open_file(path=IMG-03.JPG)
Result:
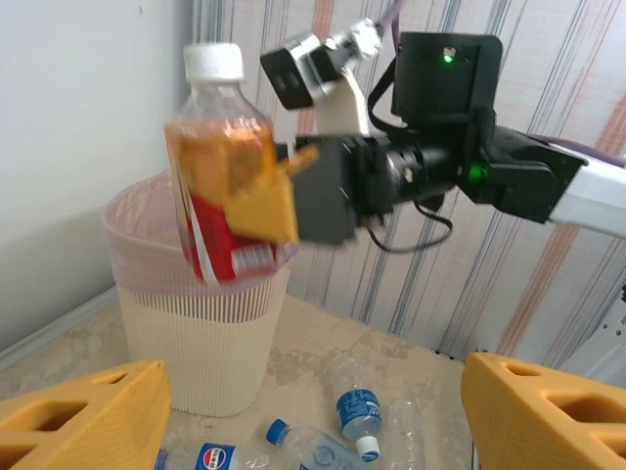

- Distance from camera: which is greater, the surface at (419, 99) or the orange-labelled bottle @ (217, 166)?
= surface at (419, 99)
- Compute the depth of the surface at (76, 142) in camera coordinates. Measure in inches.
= 27.1
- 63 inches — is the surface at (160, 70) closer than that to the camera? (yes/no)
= Yes.
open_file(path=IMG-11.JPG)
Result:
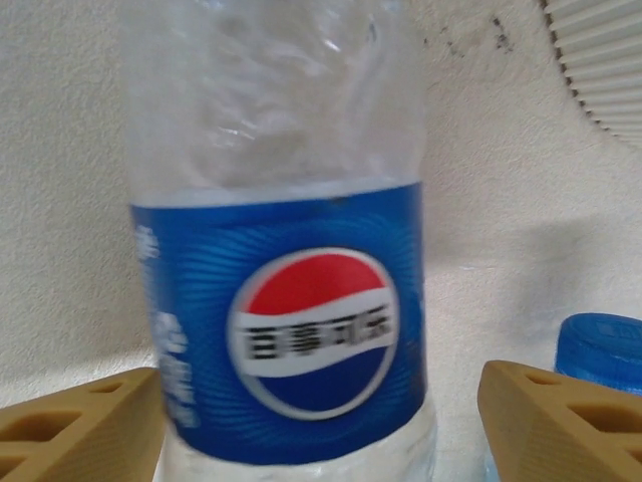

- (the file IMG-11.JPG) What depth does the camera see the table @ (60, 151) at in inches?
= 3.7
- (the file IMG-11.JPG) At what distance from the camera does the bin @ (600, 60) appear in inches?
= 4.4
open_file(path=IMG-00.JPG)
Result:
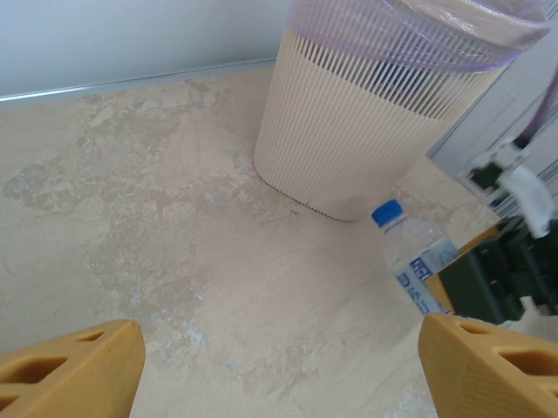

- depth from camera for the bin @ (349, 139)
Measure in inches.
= 15.3
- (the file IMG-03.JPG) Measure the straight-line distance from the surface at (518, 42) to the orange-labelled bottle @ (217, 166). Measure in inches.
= 24.5
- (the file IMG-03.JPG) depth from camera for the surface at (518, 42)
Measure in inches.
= 23.9
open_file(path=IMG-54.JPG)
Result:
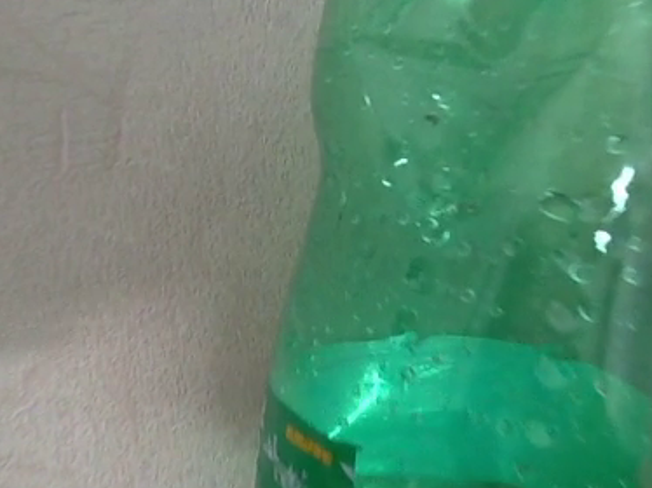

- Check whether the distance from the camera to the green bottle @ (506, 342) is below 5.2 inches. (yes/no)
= Yes.
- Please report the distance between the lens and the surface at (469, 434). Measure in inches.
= 3.1
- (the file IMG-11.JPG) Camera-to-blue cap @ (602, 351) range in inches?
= 4.3
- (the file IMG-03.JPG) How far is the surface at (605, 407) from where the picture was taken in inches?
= 2.7
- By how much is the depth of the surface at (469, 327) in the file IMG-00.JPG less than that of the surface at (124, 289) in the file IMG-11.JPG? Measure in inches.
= 0.9
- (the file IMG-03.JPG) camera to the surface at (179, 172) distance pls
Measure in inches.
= 8.2
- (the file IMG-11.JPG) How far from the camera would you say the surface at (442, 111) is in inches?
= 4.5
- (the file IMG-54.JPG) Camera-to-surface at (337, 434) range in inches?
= 3.4
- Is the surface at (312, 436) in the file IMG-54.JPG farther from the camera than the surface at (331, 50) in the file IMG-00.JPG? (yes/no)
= No.
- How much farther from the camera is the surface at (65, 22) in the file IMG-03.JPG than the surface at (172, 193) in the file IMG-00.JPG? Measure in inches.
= 6.5
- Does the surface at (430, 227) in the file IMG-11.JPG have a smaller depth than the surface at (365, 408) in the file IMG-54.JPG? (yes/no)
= No.
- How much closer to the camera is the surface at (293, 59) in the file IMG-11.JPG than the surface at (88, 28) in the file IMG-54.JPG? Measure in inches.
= 0.9
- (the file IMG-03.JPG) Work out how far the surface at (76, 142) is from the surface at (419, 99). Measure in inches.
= 25.9
